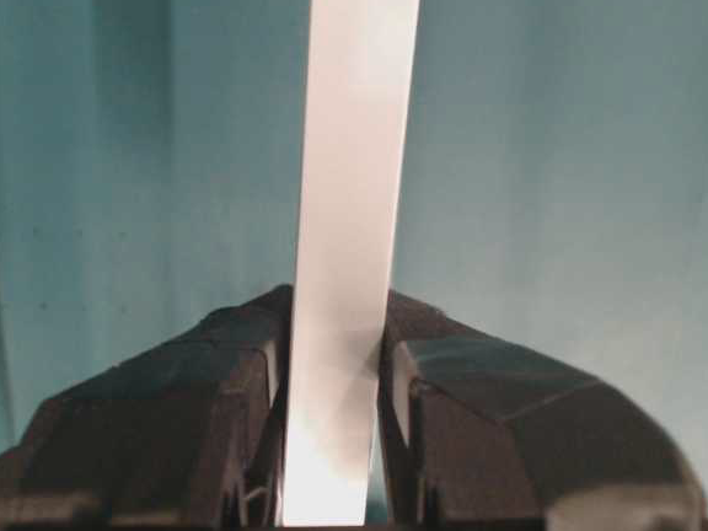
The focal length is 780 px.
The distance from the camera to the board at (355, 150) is 0.120 m.
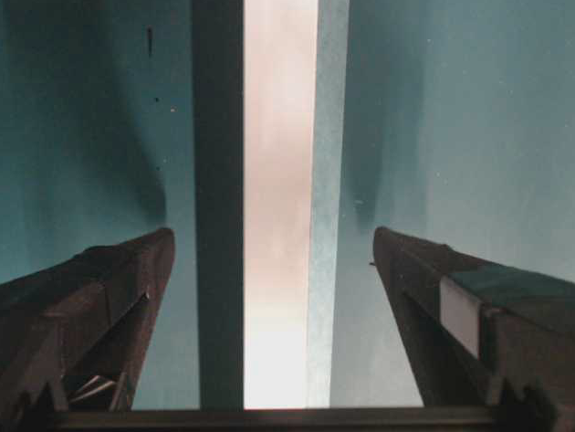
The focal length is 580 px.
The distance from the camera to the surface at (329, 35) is 0.161 m.
